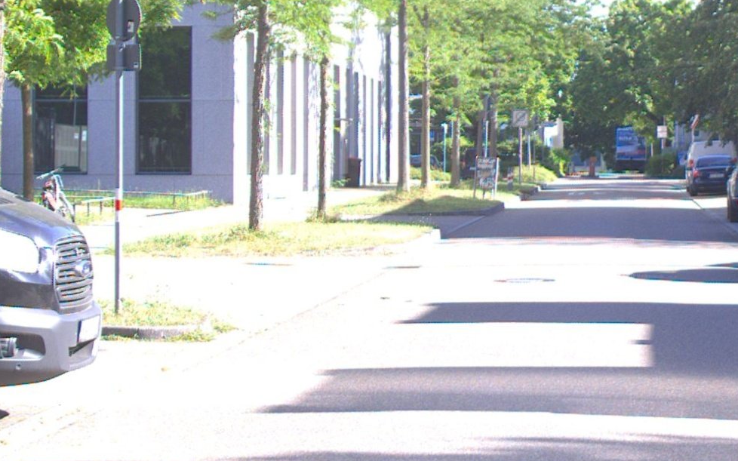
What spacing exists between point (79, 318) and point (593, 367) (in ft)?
15.4

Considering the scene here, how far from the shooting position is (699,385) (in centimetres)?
1698

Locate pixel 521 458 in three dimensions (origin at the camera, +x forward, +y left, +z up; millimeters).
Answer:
(12922, -766, -1134)

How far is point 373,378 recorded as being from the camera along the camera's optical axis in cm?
1746

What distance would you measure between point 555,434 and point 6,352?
3.06 m

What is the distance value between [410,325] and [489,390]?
6.22 m

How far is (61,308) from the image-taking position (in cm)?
1451

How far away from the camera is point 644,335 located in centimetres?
2127

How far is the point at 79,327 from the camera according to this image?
1453cm

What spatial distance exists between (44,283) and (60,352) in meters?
0.54

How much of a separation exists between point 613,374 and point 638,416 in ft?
9.23

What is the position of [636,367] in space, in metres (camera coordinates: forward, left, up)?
(18.16, -1.88, -0.96)

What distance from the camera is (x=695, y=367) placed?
18105mm

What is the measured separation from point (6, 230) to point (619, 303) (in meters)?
11.9

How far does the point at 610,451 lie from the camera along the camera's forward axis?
13150mm

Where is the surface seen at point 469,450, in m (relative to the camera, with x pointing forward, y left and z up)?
(13.21, -0.52, -1.11)

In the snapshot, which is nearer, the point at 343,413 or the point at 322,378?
the point at 343,413

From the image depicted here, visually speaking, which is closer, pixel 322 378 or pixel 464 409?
pixel 464 409

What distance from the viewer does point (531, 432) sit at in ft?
46.0

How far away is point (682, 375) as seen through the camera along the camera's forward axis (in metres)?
17.6

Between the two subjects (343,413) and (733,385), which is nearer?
(343,413)
